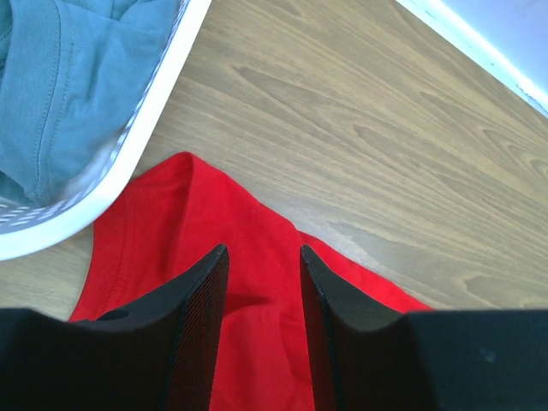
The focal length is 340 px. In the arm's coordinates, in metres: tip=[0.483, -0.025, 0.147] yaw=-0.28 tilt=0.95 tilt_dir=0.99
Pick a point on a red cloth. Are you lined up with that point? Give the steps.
Red cloth: pixel (183, 207)
Where the gripper would land if lowered vertically: (208, 236)
Gap right in the picture ≈ -0.019 m
Gap up in the picture ≈ 0.022 m
Picture right, in the arm's axes = (cos(yaw), sin(yaw)) = (cos(-0.28), sin(-0.28)) = (0.961, -0.276)
Picture up, in the arm's axes = (-sin(yaw), cos(yaw)) = (0.276, 0.961)
Move = gap right * picture right + gap up * picture up = -0.019 * (0.961, -0.276) + 0.022 * (0.276, 0.961) = (-0.012, 0.026) m
Goal = tip + move = (0.483, -0.025) + (-0.012, 0.026) = (0.471, 0.001) m
Distance to move = sqrt((-0.012)^2 + 0.026^2) = 0.029 m
Lined up (within 0.02 m)? 0.029 >= 0.02, so no
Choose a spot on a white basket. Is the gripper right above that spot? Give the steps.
White basket: pixel (29, 229)
Where the gripper would land if lowered vertically: (208, 236)
Gap right in the picture ≈ -0.098 m
Gap up in the picture ≈ 0.010 m
Picture right, in the arm's axes = (cos(yaw), sin(yaw)) = (cos(-0.28), sin(-0.28)) = (0.961, -0.276)
Picture up, in the arm's axes = (-sin(yaw), cos(yaw)) = (0.276, 0.961)
Move = gap right * picture right + gap up * picture up = -0.098 * (0.961, -0.276) + 0.010 * (0.276, 0.961) = (-0.091, 0.037) m
Goal = tip + move = (0.483, -0.025) + (-0.091, 0.037) = (0.392, 0.012) m
Distance to move = sqrt((-0.091)^2 + 0.037^2) = 0.098 m
Lined up (within 0.02 m)? 0.098 >= 0.02, so no
